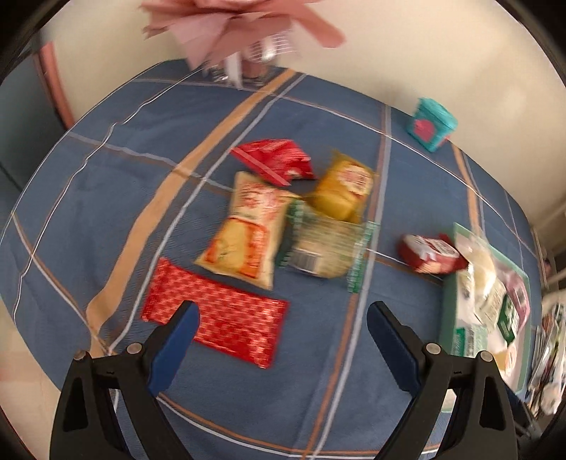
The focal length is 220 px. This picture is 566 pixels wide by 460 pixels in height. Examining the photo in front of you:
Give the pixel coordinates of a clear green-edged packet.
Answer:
(325,244)

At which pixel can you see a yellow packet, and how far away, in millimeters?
(343, 188), 188 millimeters

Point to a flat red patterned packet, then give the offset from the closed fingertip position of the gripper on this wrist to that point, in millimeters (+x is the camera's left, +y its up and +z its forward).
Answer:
(219,326), offset (50, -33, 33)

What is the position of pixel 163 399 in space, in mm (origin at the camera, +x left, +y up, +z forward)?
(101, -133, 128)

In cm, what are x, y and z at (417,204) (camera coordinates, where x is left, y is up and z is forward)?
(-18.9, 5.4, 25.7)

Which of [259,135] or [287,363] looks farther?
[259,135]

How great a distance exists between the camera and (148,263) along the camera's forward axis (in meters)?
0.18

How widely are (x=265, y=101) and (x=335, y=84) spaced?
0.21 meters

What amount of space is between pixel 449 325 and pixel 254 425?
0.716 ft

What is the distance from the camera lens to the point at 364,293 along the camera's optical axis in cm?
19.7

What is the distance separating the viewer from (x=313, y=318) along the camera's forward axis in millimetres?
181

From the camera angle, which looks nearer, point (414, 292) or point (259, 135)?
point (414, 292)

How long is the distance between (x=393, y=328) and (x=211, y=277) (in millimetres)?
152

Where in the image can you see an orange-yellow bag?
[248,230]

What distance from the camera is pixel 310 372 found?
0.523ft

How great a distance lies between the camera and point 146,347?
64 millimetres

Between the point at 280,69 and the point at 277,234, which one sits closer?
the point at 277,234

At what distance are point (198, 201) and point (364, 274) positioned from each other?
187 millimetres

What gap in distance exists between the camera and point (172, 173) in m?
0.23

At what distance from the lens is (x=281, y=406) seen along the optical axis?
14.3 centimetres

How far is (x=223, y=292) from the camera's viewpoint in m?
0.17
